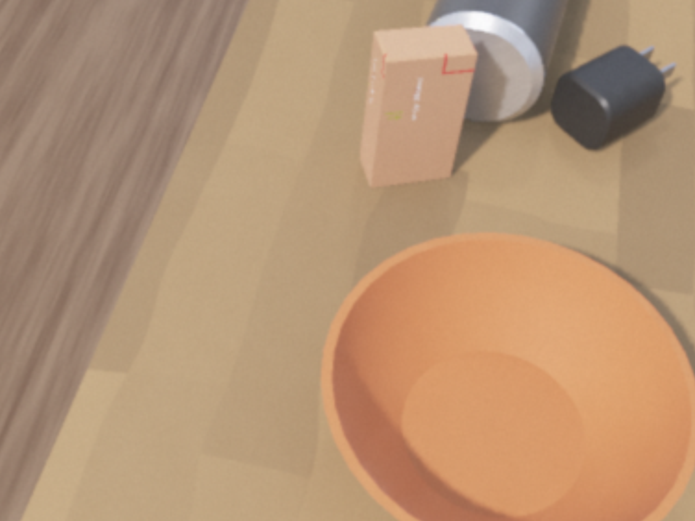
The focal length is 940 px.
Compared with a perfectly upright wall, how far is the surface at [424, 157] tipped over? 0 degrees
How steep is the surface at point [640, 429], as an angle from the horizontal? 52 degrees
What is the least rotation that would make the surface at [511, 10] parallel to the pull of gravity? 76 degrees
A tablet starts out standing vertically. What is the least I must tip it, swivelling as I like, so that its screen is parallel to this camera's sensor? 51 degrees
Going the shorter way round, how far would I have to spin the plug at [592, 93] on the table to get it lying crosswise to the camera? 38 degrees
